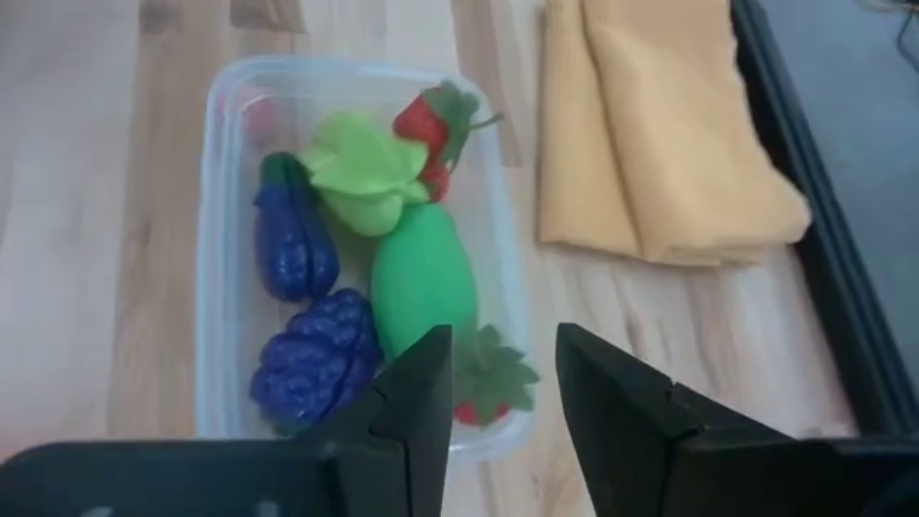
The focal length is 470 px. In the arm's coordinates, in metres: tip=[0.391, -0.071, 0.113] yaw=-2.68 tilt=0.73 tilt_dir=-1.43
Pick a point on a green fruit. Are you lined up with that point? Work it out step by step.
Green fruit: at (422, 282)
Spot straight below the gripper: (411, 381)
Offset right in the picture ≈ -0.005 m (measured parallel to the ground, though from here the point appears right of the landing spot)
Offset up in the picture ≈ 0.036 m
Picture right, in the arm's axes = (cos(yaw), sin(yaw)) = (cos(-2.68), sin(-2.68)) = (-0.895, -0.445)
Picture up, in the arm's axes = (-sin(yaw), cos(yaw)) = (0.445, -0.895)
Move = offset right · picture right + offset up · picture up = -0.005 · (-0.895, -0.445) + 0.036 · (0.445, -0.895) = (0.020, -0.030) m
Goal = tip + move = (0.391, -0.071) + (0.020, -0.030) = (0.411, -0.101) m
Length of the move = √(0.020² + (-0.030)²) = 0.036 m
Lined up (within 0.02 m)? 0.036 ≥ 0.02, so no
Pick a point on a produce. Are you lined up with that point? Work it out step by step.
Produce: at (295, 250)
Spot straight below the gripper: (411, 381)
Offset right in the picture ≈ -0.057 m
Offset up in the picture ≈ 0.047 m
Picture right, in the arm's axes = (cos(yaw), sin(yaw)) = (cos(-2.68), sin(-2.68)) = (-0.895, -0.445)
Picture up, in the arm's axes = (-sin(yaw), cos(yaw)) = (0.445, -0.895)
Move = offset right · picture right + offset up · picture up = -0.057 · (-0.895, -0.445) + 0.047 · (0.445, -0.895) = (0.072, -0.017) m
Goal = tip + move = (0.391, -0.071) + (0.072, -0.017) = (0.463, -0.088) m
Length of the move = √(0.072² + (-0.017)²) = 0.074 m
Lined up (within 0.02 m)? 0.074 ≥ 0.02, so no
